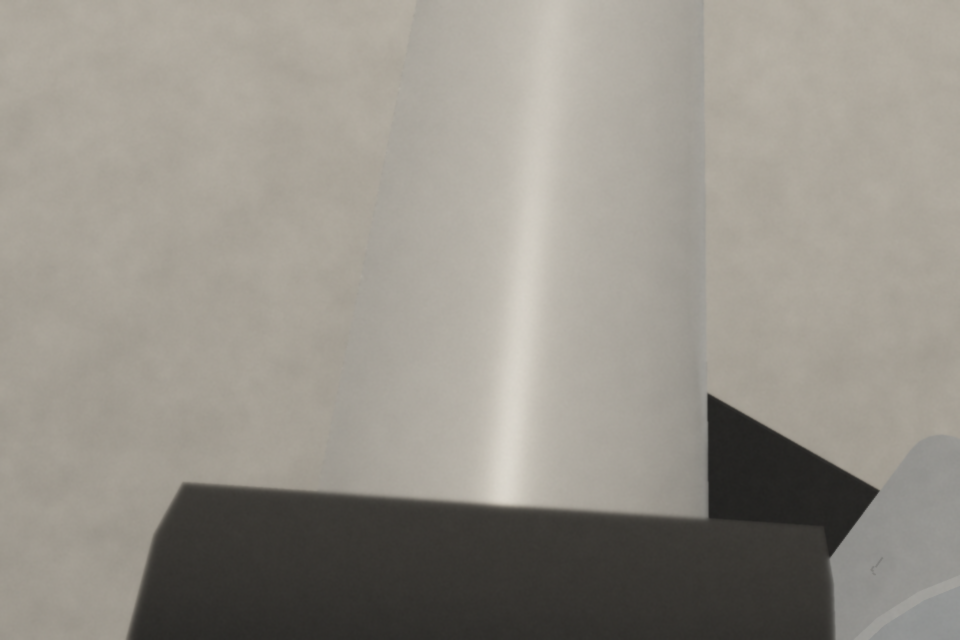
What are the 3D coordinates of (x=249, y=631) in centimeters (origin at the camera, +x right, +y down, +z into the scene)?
(-2.5, 3.4, 24.0)

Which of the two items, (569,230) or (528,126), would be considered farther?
(528,126)

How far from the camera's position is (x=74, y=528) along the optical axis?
1682 mm

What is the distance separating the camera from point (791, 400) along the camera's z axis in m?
1.70

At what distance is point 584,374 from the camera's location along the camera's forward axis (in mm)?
290

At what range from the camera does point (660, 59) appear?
0.37 meters

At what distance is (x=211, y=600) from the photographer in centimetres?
24.3

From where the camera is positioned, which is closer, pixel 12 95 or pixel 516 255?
pixel 516 255

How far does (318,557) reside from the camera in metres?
0.25

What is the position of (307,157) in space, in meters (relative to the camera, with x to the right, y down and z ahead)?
(-0.142, -0.133, 1.790)

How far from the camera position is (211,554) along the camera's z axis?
0.25m

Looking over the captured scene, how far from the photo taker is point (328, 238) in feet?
5.78

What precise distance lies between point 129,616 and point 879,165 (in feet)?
2.28

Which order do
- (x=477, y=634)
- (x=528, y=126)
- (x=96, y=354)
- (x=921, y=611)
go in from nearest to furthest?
(x=477, y=634) < (x=528, y=126) < (x=921, y=611) < (x=96, y=354)

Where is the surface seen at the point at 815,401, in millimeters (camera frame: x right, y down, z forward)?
(261, 63, 1698)

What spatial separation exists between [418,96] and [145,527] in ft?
4.45

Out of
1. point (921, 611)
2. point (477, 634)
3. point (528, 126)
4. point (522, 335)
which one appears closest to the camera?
point (477, 634)

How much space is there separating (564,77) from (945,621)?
1.279ft

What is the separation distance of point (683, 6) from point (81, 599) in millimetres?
1343

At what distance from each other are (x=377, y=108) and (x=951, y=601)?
46.96 inches

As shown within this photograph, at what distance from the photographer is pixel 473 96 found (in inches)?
13.63

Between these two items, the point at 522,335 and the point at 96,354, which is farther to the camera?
the point at 96,354

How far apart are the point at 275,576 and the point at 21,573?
147.2cm
